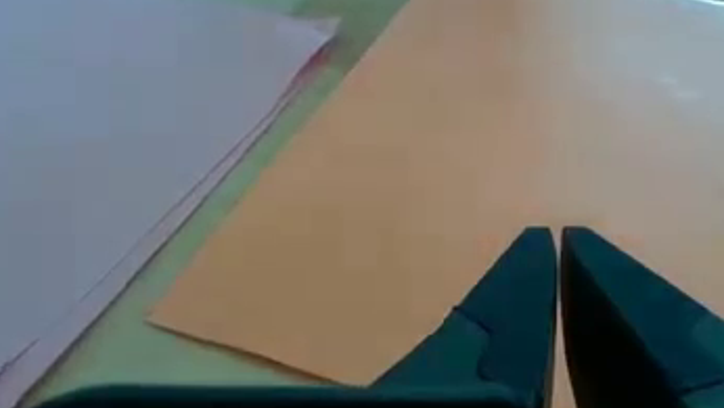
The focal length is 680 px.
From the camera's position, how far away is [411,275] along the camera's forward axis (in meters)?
0.19

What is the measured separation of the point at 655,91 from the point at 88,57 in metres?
0.21

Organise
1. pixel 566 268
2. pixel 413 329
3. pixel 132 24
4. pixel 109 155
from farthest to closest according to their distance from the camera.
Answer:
pixel 132 24, pixel 109 155, pixel 413 329, pixel 566 268

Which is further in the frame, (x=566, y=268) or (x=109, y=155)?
(x=109, y=155)

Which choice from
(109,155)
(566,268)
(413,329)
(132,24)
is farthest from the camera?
(132,24)

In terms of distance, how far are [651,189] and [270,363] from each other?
0.13 m

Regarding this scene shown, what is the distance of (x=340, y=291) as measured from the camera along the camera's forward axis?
184 mm

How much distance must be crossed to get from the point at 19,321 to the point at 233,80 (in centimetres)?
10.8

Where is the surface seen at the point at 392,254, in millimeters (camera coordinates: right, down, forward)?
(9, 14, 192)

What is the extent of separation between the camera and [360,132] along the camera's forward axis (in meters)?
0.23

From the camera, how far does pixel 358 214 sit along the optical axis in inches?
8.02

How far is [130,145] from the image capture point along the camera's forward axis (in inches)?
8.95

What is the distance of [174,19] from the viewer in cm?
28.3

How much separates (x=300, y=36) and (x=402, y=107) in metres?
0.06

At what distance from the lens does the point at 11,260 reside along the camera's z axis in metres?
0.20

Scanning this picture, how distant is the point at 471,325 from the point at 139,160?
0.17 metres

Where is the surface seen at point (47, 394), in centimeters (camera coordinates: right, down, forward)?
(-6.8, 4.1, 16.7)

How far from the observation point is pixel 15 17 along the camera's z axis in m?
0.28

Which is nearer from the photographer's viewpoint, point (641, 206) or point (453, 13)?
point (641, 206)

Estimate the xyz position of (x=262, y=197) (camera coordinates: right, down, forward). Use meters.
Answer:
(-0.028, -0.002, 0.210)

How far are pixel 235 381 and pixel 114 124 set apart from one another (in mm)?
109

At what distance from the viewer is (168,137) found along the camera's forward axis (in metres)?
0.23

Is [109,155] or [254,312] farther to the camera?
[109,155]
